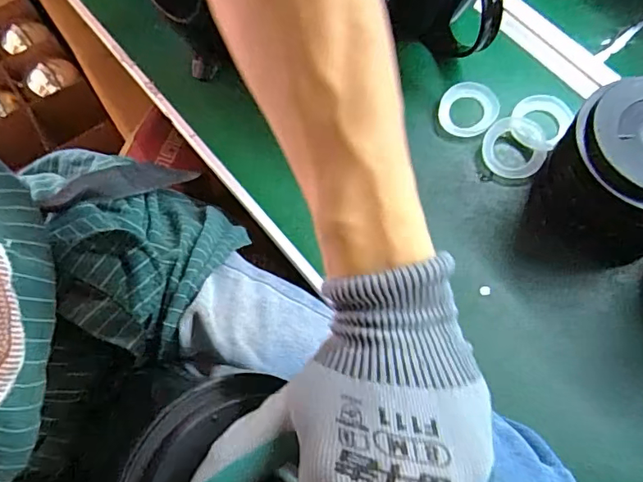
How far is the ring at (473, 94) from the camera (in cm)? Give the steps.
Edge pixels: (437, 110), (499, 110)
Physical size ≈ 6.3 cm
Size in pixels = 499 - 437 = 62 px
Focal length ≈ 510 px
Depth = focal length × physical size / size in pixels = 510 × 6.3 / 62 = 51.8 cm
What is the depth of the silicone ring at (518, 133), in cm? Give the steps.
Edge pixels: (480, 148), (549, 148)
Physical size ≈ 6.6 cm
Size in pixels = 549 - 480 = 69 px
Depth = focal length × physical size / size in pixels = 510 × 6.6 / 69 = 48.8 cm
